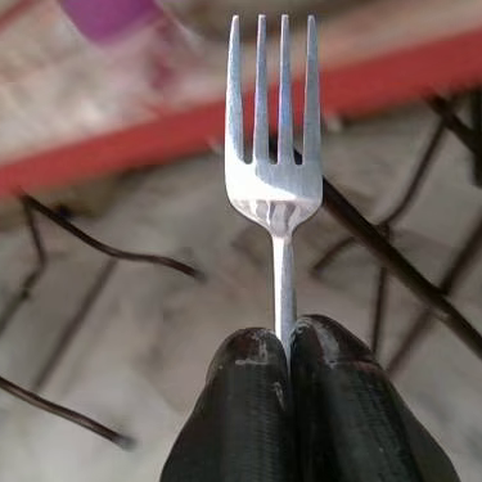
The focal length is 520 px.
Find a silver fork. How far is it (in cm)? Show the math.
Location: (278, 193)
Opposite edges: (226, 185), (321, 185)
Apparent span = 321 - 226 = 95 px
Physical span ≈ 2.2 cm
Distance = focal length * physical span / apparent span = 520 * 2.2 / 95 = 12.0 cm
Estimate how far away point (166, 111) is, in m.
0.23
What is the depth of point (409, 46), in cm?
17.8
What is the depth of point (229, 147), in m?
0.13
